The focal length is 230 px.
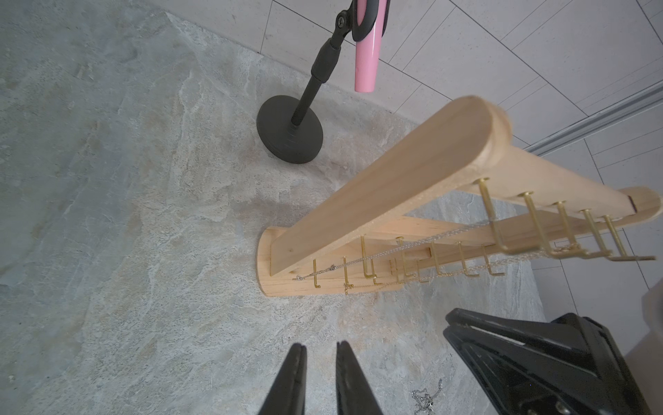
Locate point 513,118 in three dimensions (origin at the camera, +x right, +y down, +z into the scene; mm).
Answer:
(476, -230, 573)

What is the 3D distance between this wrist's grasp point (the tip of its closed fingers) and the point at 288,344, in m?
0.222

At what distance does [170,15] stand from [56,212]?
30.4 cm

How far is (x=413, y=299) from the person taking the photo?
0.402 metres

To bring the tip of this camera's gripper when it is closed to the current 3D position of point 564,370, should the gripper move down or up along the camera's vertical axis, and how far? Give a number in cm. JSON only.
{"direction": "down", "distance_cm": 3.9}

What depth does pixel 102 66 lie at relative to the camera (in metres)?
0.284

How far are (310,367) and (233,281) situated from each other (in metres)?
0.140

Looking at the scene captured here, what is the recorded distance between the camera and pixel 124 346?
0.222 meters

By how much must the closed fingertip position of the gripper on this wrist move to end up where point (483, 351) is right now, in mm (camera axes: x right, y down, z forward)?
(122, 44, 78)

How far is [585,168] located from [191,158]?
0.876 m

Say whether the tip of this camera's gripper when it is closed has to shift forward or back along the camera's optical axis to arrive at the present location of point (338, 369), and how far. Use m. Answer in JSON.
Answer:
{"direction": "back", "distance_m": 0.019}

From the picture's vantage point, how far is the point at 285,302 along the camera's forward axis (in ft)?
0.992

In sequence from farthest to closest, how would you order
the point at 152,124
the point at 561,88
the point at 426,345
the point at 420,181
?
the point at 561,88 > the point at 426,345 > the point at 152,124 > the point at 420,181

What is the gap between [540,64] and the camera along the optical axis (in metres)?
0.451

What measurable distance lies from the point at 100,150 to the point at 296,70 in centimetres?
32.4

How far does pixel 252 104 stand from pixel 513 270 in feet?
2.238

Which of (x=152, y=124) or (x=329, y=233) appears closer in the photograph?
(x=329, y=233)

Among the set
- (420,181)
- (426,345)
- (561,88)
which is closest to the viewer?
(420,181)

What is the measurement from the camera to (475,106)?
0.253 feet

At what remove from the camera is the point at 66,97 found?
0.258 meters

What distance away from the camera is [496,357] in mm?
166

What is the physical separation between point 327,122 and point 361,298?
0.296m

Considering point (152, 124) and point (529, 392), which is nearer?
point (529, 392)

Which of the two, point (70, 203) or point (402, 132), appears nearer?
point (70, 203)

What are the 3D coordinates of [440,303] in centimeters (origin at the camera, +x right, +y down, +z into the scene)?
(21.8, 14.8, 42.7)

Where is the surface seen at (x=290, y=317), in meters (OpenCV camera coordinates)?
(-0.040, 0.121, 0.300)

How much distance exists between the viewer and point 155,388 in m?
0.224
